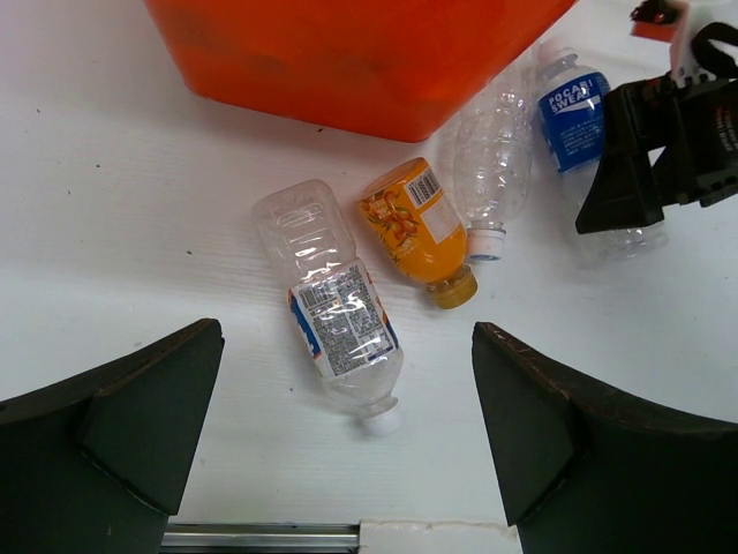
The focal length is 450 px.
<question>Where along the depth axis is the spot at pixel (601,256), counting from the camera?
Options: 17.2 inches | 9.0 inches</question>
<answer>17.2 inches</answer>
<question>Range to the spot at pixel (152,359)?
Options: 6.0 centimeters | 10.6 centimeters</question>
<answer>10.6 centimeters</answer>
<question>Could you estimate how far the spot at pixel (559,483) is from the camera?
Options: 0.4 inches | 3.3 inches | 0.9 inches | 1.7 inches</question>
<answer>3.3 inches</answer>
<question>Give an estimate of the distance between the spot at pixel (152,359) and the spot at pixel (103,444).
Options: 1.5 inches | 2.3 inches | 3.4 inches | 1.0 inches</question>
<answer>1.0 inches</answer>
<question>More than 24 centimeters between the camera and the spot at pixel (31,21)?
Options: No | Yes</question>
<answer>Yes</answer>
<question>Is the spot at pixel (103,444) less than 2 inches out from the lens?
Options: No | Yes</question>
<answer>No</answer>
